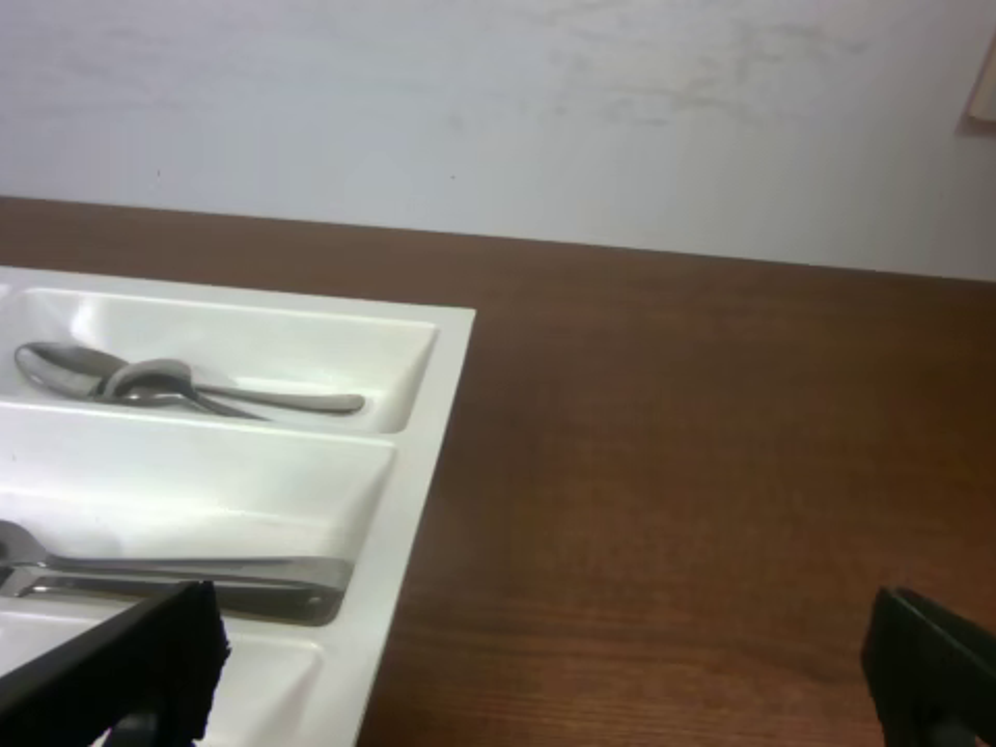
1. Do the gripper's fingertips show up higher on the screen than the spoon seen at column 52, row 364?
No.
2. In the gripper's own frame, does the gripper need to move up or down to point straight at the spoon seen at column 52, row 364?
Down.
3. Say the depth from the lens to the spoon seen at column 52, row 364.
~37.3 centimetres.
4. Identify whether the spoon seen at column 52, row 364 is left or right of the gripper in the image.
Left.
